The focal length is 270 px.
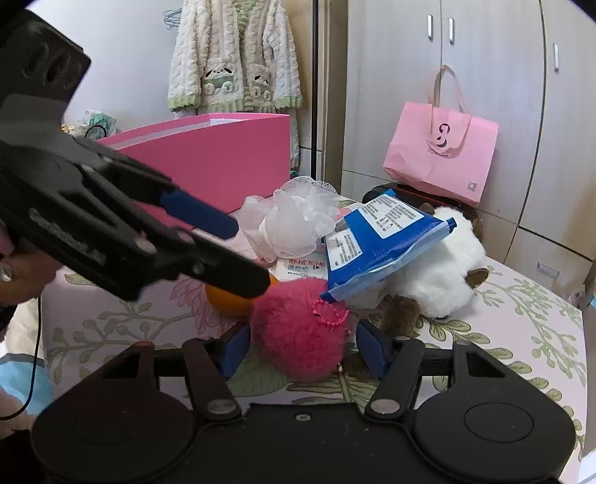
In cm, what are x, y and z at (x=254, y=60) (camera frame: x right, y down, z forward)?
(-19.2, -81.9, 88.1)

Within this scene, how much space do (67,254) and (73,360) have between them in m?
0.132

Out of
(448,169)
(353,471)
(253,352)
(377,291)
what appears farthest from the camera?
(448,169)

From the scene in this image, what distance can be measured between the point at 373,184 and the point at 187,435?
105.0 centimetres

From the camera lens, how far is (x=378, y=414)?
0.054m

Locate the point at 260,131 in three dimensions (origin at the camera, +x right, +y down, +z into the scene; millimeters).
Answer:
(-51, -162, 311)

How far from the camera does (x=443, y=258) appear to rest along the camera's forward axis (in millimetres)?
159

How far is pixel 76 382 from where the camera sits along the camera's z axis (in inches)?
4.88

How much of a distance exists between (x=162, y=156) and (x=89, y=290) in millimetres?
145

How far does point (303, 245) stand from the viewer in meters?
0.186

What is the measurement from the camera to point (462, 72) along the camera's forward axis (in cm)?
59.5

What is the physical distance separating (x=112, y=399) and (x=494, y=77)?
3.247ft

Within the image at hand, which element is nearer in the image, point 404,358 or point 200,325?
point 404,358

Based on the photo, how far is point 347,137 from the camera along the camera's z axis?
0.971 meters

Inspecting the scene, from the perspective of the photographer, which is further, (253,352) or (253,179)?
(253,179)

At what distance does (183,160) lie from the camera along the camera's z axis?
24.8 cm

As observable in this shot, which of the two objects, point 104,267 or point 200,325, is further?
point 200,325

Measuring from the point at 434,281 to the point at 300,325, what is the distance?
0.089 meters

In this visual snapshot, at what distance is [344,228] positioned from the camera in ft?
0.709

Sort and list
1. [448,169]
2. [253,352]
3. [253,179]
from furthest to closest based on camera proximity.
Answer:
[448,169] → [253,179] → [253,352]

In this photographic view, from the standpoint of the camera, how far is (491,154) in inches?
22.92

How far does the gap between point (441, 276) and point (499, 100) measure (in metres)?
0.822

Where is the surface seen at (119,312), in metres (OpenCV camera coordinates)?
(-0.145, 0.038, 0.183)
